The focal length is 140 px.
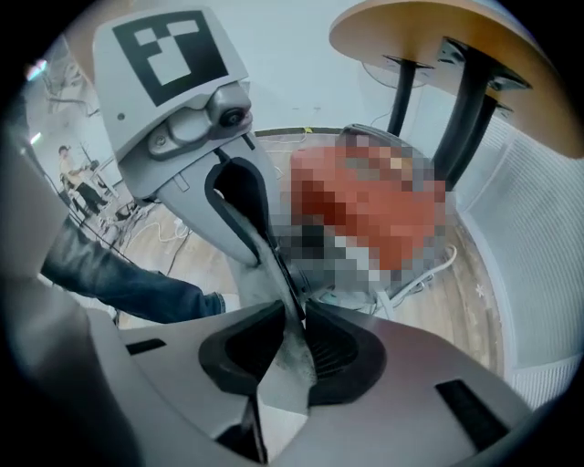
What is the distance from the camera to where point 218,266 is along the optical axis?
1.835 feet

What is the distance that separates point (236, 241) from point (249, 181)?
56 mm

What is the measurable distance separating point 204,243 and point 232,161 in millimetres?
680

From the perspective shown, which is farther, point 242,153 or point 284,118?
point 284,118

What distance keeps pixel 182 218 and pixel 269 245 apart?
7.8 centimetres

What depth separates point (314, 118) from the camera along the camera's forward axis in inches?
55.77

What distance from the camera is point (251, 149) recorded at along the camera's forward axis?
0.109m

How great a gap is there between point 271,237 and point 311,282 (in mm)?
58

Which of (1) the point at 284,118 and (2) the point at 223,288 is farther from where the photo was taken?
(1) the point at 284,118

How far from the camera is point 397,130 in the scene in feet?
1.676

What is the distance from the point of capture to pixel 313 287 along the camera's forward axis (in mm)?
128

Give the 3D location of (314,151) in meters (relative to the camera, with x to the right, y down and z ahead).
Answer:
(0.025, -0.109, 0.165)

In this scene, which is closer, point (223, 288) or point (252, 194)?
point (252, 194)

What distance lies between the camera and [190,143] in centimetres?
6.4

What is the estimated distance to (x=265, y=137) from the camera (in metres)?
1.570

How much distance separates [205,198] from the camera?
0.085 m

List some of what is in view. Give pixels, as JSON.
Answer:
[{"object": "tan-topped table", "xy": [429, 37]}]

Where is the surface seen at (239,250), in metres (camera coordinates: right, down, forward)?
(-0.047, 0.013, 0.110)
